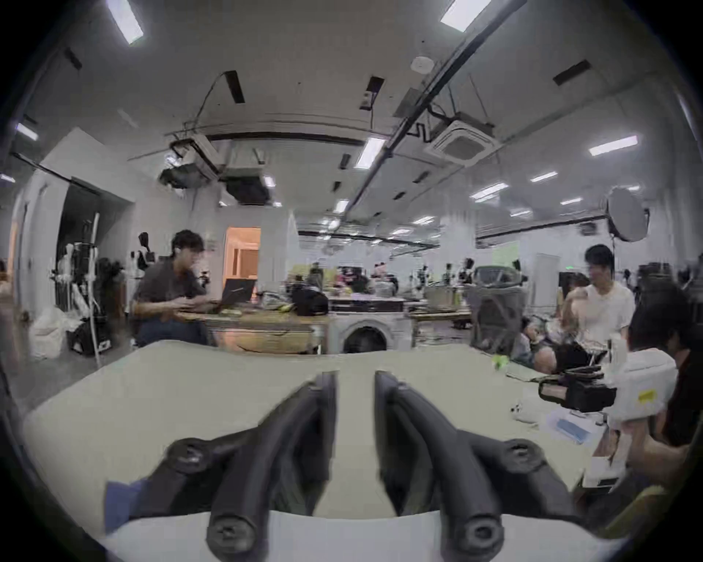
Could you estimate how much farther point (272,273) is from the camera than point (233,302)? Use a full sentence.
Behind point (233,302), at a greater camera distance, sits point (272,273), by 4.8 m.
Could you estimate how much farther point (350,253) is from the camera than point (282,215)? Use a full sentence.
Behind point (282,215), at a greater camera distance, sits point (350,253), by 2.4 m.
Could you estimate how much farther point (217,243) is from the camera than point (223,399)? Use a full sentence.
Behind point (223,399), at a greater camera distance, sits point (217,243), by 4.9 m.
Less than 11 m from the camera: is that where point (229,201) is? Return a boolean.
true
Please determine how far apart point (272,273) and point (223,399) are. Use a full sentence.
distance from point (272,273) to point (223,399) is roughly 5.9 m
